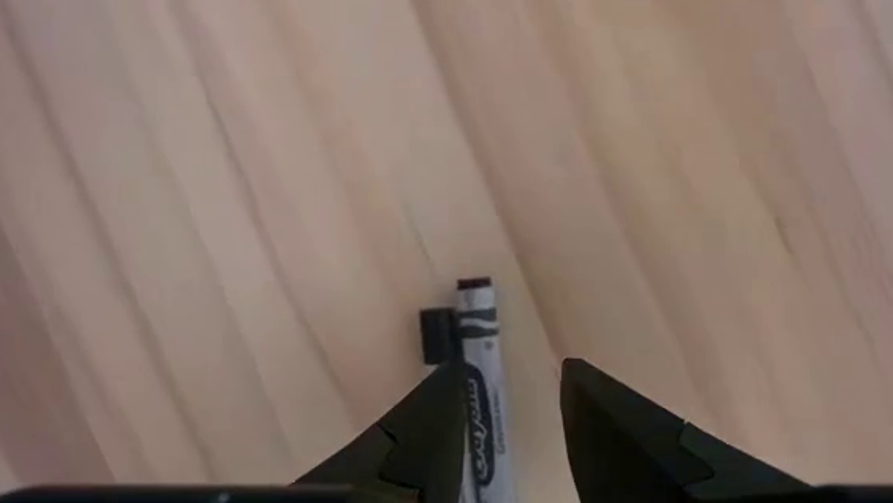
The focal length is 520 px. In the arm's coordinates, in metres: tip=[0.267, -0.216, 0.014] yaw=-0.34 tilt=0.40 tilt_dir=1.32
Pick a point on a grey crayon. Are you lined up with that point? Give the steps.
Grey crayon: pixel (481, 395)
Where the gripper would land: (513, 366)
Error right in the image ≈ -0.008 m
Error up in the image ≈ -0.007 m
Image right, in the arm's axes = (cos(yaw), sin(yaw)) = (cos(-0.34), sin(-0.34)) = (0.943, -0.333)
Image up, in the arm's axes = (-sin(yaw), cos(yaw)) = (0.333, 0.943)
Move = error right · image right + error up · image up = -0.008 · (0.943, -0.333) + (-0.007) · (0.333, 0.943) = (-0.010, -0.004) m
New position = tip + move = (0.267, -0.216) + (-0.010, -0.004) = (0.257, -0.220) m
Distance to move = √((-0.010)² + (-0.004)²) = 0.011 m
Lined up (within 0.02 m)? 0.011 < 0.02, so yes
